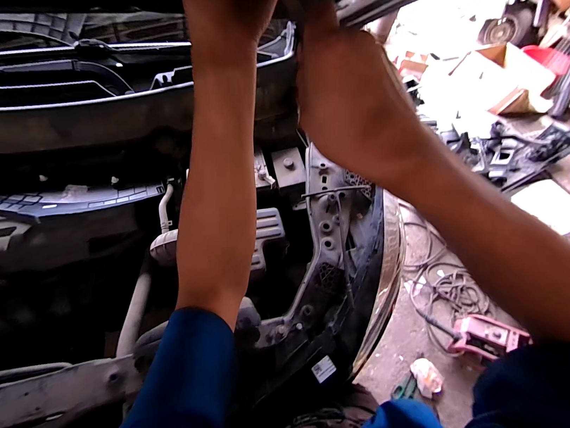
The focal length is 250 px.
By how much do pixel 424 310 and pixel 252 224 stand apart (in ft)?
5.466

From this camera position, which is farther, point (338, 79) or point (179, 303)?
point (179, 303)

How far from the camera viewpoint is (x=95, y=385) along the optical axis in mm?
439

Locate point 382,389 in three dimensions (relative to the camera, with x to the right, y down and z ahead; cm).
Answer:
(50.8, 90.9, 127.5)

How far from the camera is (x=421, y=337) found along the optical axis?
56.13 inches

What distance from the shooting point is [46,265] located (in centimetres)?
63.9

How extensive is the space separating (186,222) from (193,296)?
72 millimetres

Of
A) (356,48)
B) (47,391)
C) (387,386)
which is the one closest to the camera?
(356,48)

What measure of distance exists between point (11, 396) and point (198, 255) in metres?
0.507

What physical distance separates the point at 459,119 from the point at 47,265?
299.2 centimetres

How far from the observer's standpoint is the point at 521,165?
2.089 metres

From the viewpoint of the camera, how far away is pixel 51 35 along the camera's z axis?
656mm

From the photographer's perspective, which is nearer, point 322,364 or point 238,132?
point 238,132

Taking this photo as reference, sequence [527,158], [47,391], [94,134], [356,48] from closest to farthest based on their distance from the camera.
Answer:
[356,48] < [47,391] < [94,134] < [527,158]

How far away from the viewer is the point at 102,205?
0.631 meters

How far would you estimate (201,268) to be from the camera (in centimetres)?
24.1

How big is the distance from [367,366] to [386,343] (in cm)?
17.0

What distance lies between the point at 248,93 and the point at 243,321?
1.374 ft

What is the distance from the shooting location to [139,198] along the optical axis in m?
0.673

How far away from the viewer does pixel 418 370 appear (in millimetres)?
1291

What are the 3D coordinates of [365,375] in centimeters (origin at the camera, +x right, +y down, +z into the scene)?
(42.7, 86.2, 131.5)

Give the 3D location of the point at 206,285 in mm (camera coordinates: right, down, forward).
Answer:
(-78, 71, 242)

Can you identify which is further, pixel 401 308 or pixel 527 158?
pixel 527 158
